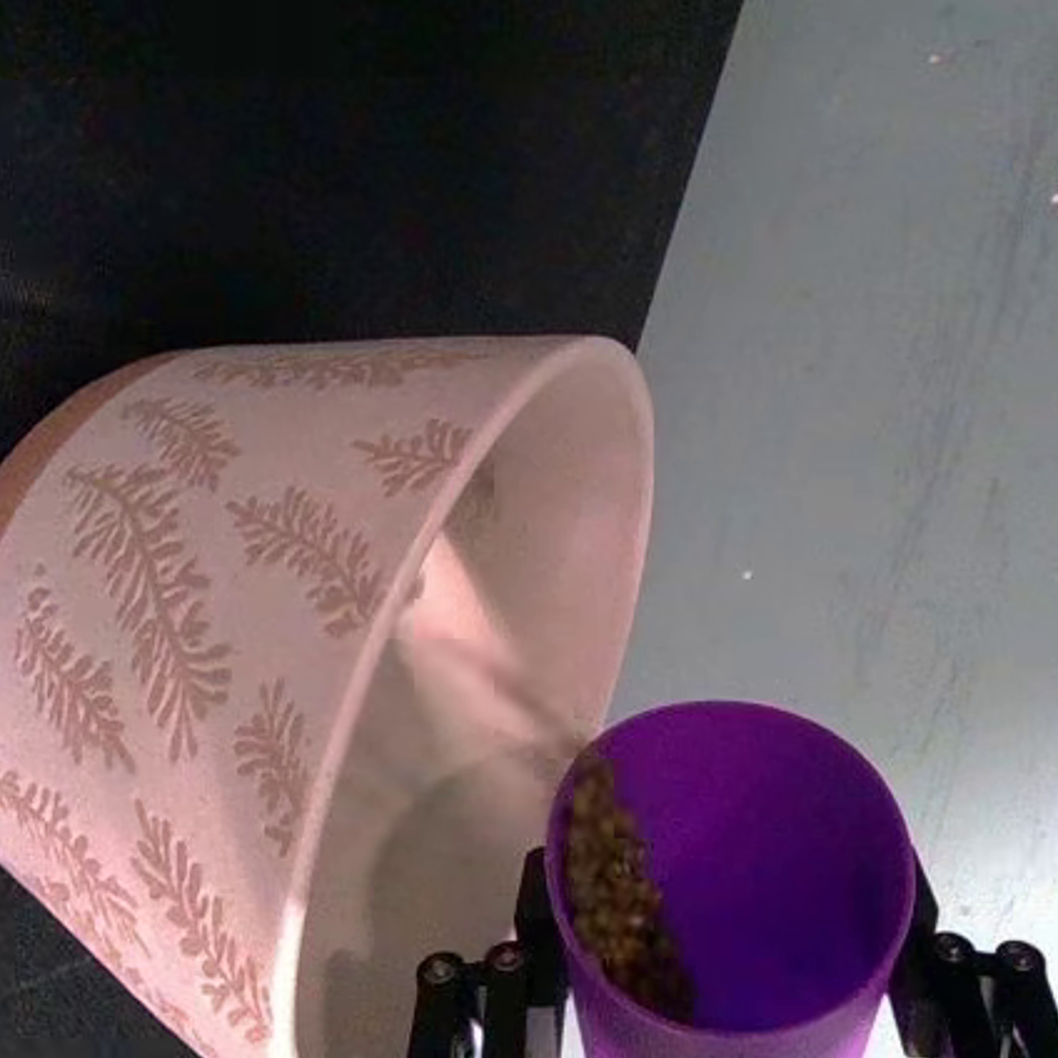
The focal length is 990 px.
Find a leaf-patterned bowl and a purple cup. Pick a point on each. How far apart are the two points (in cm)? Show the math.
Leaf-patterned bowl: pixel (280, 620), depth ~ 11.2 cm
Purple cup: pixel (772, 829), depth ~ 16.3 cm
Difference across the image ~ 7.4 cm
Depth difference = 16.3 - 11.2 = 5.1 cm
Distance = sqrt(difference across the image**2 + depth difference**2) = sqrt(7.4**2 + 5.1**2) = 9.0 cm
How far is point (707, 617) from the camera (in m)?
0.719
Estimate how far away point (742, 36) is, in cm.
75.5
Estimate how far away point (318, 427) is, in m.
0.128
